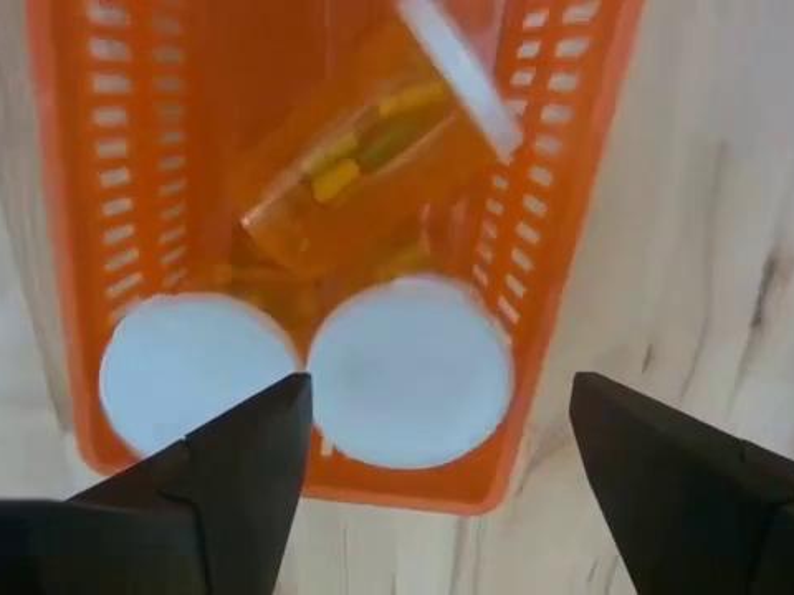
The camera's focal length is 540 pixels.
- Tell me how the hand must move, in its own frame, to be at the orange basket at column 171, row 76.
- I'd say 6.7 cm left, 6.1 cm up and 5.4 cm forward.
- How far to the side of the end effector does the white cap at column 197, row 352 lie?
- Probably 5.2 cm left.
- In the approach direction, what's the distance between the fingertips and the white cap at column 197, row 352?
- That'd be 0.9 cm.
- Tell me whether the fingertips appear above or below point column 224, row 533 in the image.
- The fingertips appear above point column 224, row 533 in the image.
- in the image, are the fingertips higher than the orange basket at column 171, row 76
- No.
